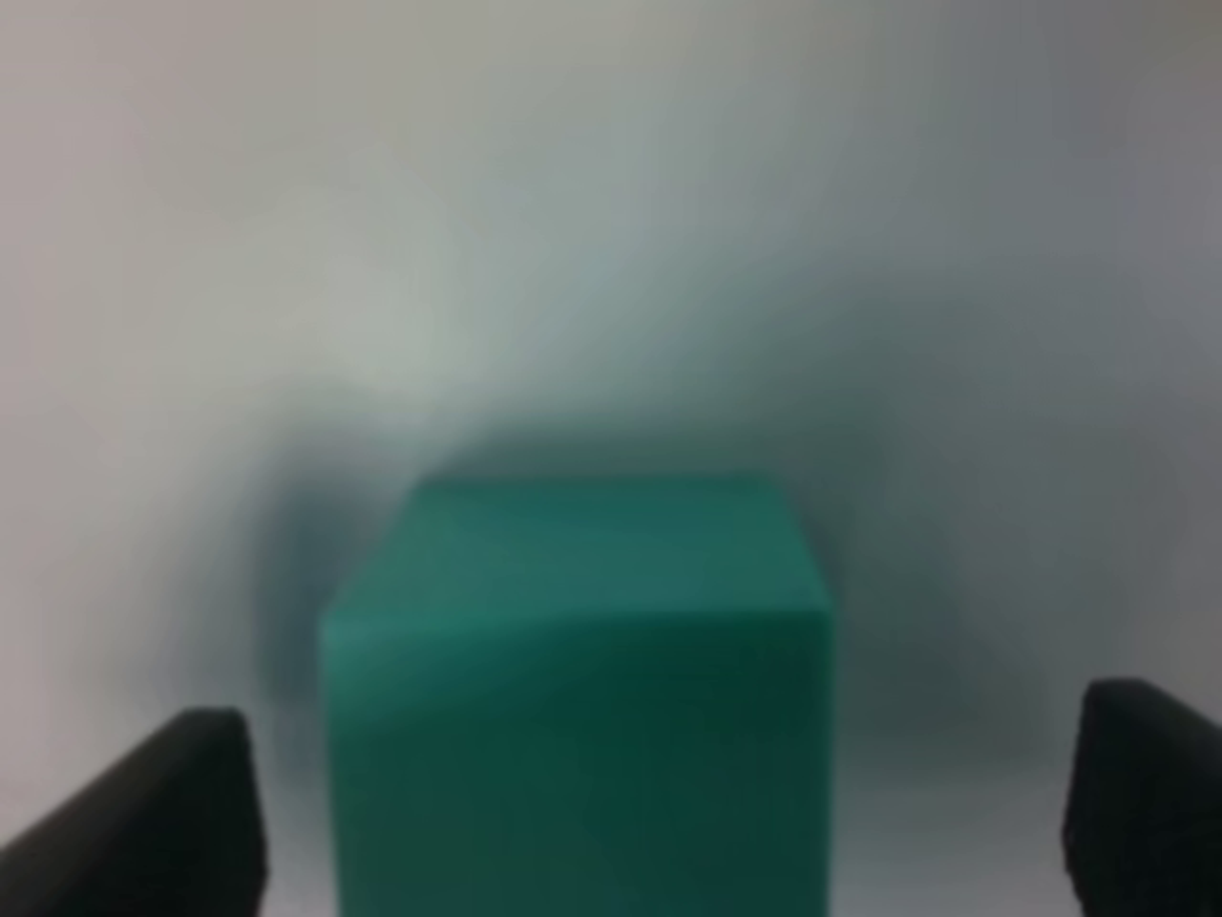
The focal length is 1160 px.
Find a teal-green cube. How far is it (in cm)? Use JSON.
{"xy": [583, 690], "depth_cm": 10.0}
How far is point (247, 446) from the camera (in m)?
0.136
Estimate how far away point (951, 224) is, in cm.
13.2
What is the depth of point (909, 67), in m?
0.128
